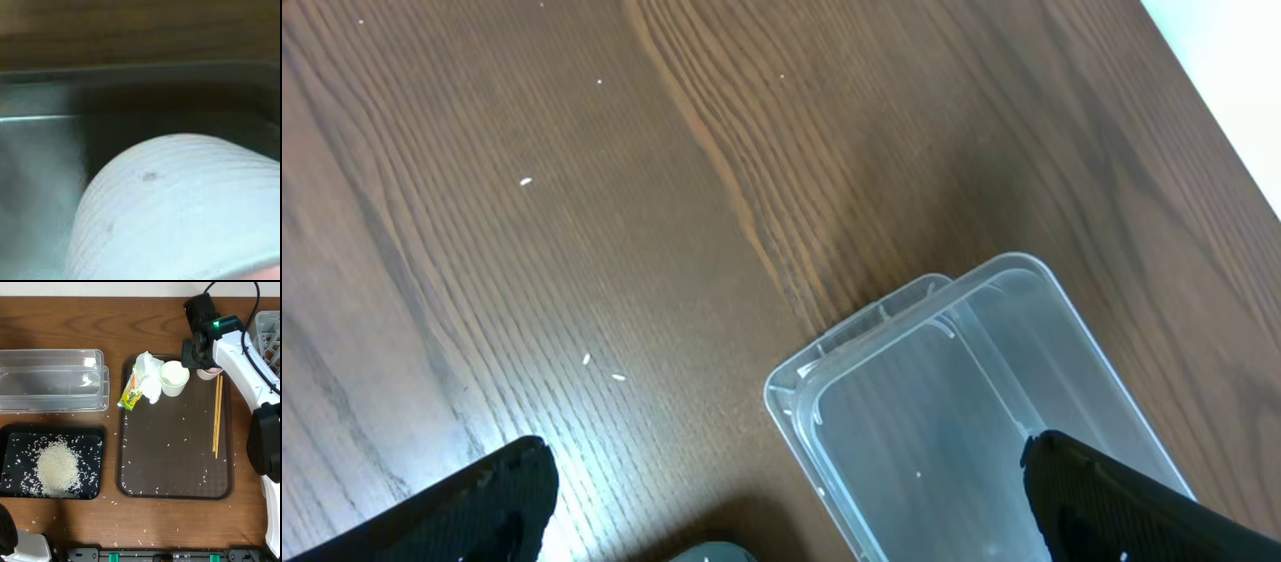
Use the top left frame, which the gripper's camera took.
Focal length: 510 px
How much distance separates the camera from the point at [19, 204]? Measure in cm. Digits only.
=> 15.3
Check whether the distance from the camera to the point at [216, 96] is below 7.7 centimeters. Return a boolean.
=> false
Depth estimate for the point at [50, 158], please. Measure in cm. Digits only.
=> 15.3
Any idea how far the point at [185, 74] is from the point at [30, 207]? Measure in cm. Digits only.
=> 6.1
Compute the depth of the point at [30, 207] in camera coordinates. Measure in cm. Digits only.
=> 15.3
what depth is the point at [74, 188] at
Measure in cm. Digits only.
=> 15.5
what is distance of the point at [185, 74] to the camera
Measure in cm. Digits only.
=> 15.0
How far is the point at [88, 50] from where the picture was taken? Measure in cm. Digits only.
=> 15.4
